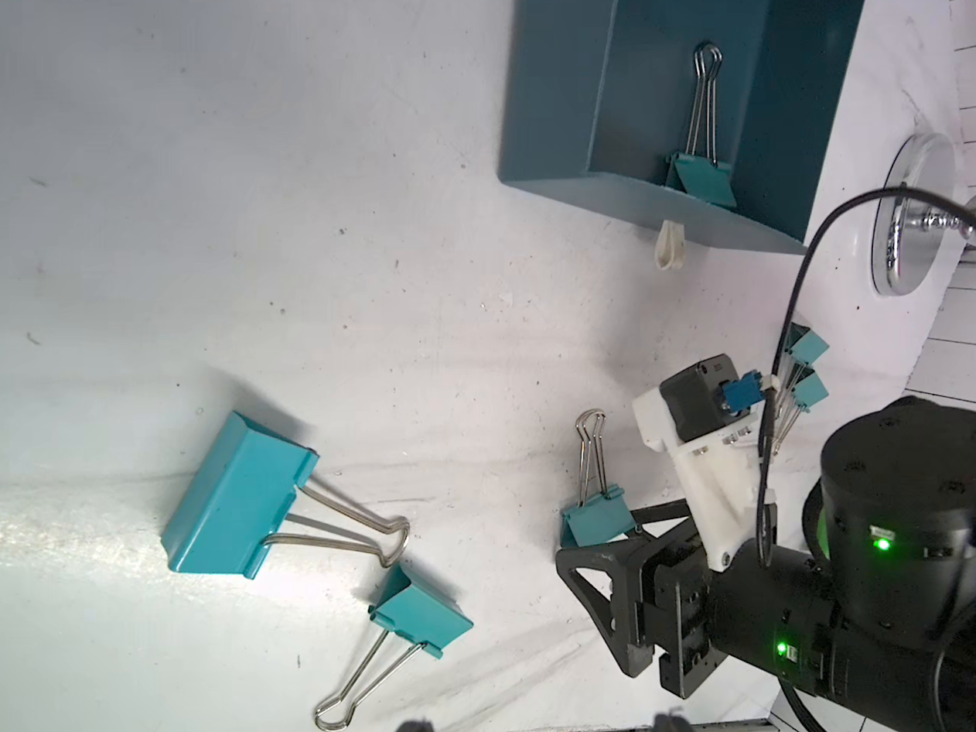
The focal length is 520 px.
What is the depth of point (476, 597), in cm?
30.1
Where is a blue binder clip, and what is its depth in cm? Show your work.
Position in the image: (414, 613)
Endpoints: (341, 730), (435, 593)
Size in pixels = √((435 - 341)² + (730 - 593)²) = 166 px
True size ≈ 8.3 cm
Distance = focal length × true size / size in pixels = 520 × 8.3 / 166 = 26.0 cm
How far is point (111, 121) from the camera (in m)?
0.151
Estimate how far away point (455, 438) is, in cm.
26.1
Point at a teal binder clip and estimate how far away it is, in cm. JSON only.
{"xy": [599, 517], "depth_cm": 32.8}
